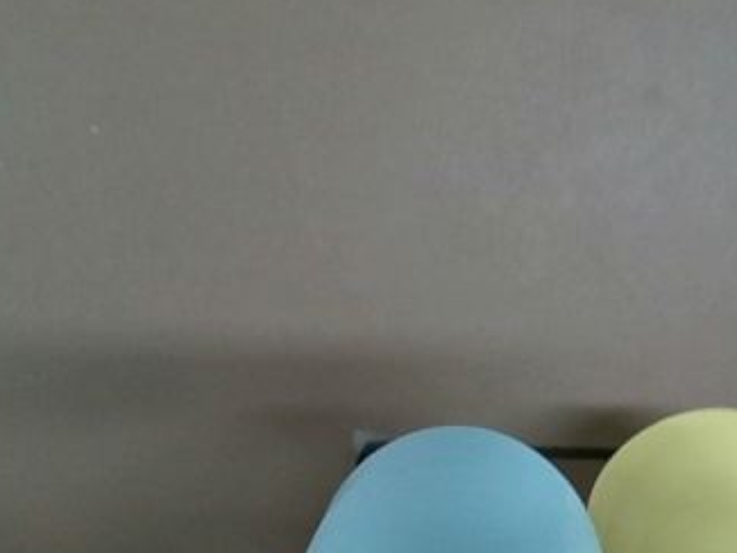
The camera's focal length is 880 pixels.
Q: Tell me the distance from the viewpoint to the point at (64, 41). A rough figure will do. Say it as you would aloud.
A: thirty-seven centimetres
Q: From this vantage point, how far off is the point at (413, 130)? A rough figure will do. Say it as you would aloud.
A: thirty-five centimetres
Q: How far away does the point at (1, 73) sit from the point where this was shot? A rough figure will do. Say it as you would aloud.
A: thirty-seven centimetres
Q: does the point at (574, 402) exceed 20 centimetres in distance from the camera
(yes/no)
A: yes
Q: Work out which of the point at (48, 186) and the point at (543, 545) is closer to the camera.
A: the point at (543, 545)
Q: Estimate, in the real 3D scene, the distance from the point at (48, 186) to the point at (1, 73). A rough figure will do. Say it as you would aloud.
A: five centimetres
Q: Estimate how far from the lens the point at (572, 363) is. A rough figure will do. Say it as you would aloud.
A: thirty-five centimetres
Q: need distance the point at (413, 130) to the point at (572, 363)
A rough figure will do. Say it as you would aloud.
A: eleven centimetres
